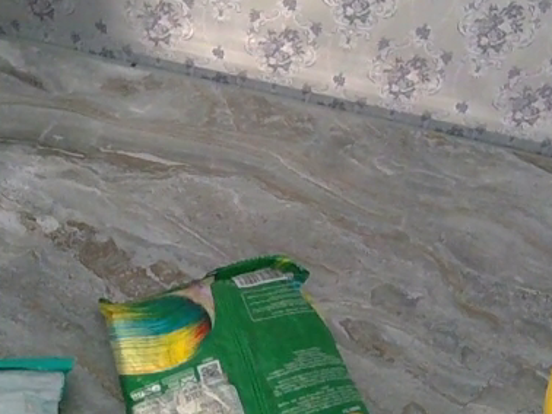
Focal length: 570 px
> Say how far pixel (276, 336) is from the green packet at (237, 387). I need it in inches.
~1.4 in.
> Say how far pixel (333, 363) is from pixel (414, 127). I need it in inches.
~11.6 in.
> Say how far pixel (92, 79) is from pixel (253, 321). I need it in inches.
~11.5 in.
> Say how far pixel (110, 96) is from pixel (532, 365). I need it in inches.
~15.0 in.
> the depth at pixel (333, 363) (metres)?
~0.323 m.
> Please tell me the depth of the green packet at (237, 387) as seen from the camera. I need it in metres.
~0.302 m.
